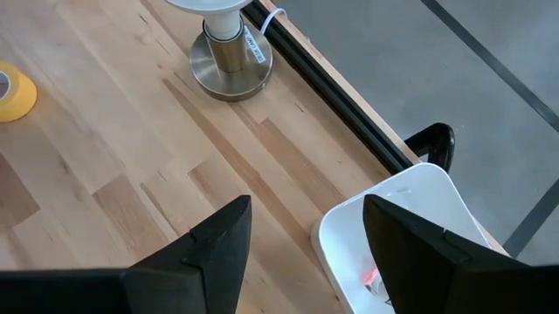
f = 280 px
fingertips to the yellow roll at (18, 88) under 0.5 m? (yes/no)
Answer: yes
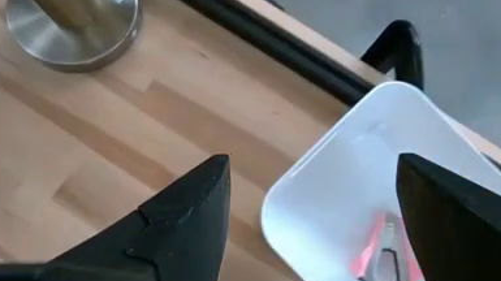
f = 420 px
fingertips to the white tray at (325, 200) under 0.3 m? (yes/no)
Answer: yes
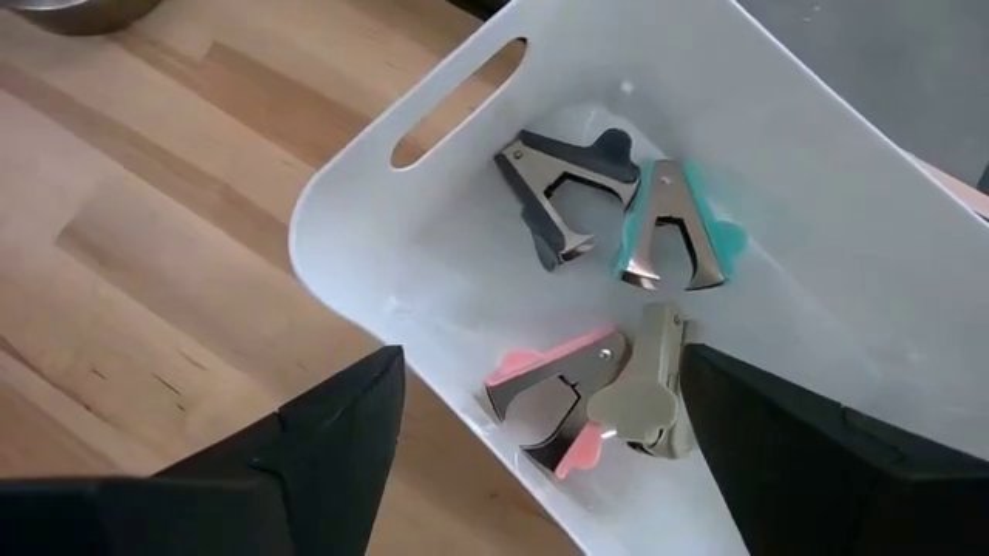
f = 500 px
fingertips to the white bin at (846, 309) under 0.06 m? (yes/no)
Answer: no
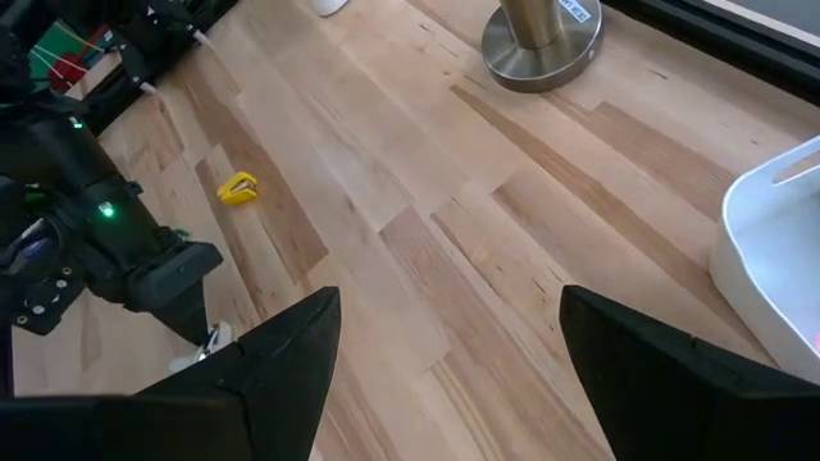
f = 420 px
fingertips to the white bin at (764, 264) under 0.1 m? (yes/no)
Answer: no
